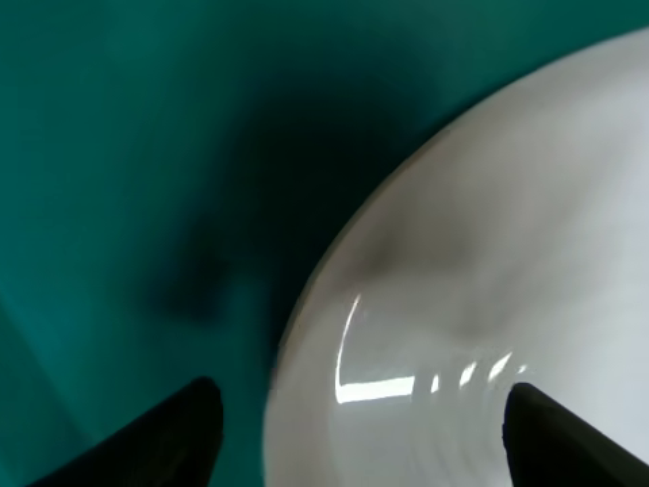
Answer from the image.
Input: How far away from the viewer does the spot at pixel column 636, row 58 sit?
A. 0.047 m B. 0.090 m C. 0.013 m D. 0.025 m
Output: B. 0.090 m
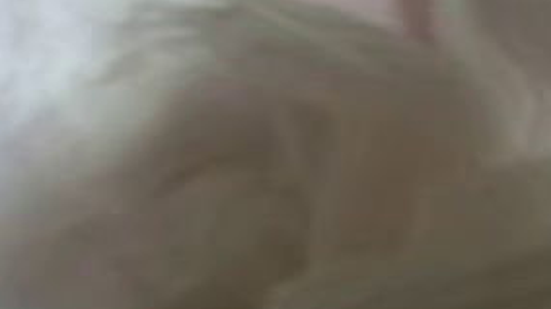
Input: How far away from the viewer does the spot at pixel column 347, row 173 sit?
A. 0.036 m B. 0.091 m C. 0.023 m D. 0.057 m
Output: B. 0.091 m
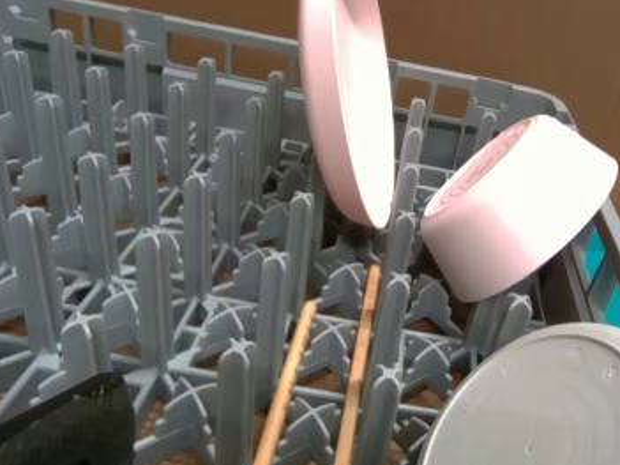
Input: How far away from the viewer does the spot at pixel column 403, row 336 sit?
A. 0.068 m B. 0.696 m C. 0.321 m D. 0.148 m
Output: C. 0.321 m
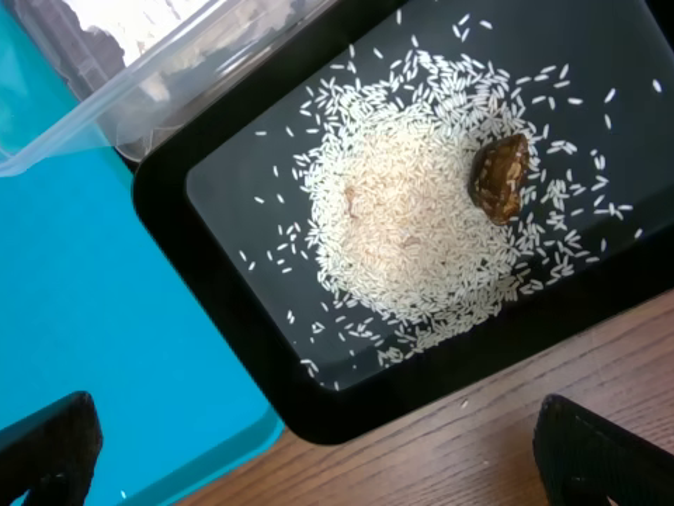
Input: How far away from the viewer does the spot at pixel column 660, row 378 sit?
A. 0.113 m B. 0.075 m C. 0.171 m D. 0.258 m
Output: D. 0.258 m
